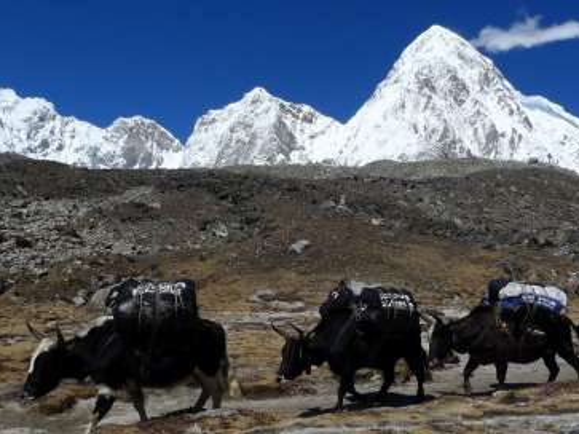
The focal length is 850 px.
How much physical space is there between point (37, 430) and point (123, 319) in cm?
319

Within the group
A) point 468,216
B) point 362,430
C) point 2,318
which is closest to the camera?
point 362,430

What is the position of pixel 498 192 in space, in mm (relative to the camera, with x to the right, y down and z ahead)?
(18997, -2248, 76481)

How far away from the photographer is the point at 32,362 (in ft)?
39.6

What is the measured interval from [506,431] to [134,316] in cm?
515

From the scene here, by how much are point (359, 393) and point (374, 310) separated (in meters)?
2.71

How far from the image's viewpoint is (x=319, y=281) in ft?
113

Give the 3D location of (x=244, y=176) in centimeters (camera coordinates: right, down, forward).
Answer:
(-325, -297, 6218)

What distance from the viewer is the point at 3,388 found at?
639 inches

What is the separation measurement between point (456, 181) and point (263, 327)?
5432 centimetres

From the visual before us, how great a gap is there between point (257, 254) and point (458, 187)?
40.3 metres

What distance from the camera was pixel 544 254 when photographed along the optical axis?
4455 cm

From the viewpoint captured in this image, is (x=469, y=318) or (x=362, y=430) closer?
(x=362, y=430)

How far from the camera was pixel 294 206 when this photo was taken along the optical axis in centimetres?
5200

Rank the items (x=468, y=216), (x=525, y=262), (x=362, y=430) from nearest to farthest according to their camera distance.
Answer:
(x=362, y=430) < (x=525, y=262) < (x=468, y=216)

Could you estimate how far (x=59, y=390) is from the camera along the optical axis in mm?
15754

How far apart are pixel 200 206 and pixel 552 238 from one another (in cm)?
2438

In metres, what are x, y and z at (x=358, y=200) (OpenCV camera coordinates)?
(5.00, -1.22, 61.69)

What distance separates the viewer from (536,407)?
35.2 feet

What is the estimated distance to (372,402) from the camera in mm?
13084

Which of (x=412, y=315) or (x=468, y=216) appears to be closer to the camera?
(x=412, y=315)

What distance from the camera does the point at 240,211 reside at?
51413 mm

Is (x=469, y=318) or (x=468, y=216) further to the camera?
(x=468, y=216)
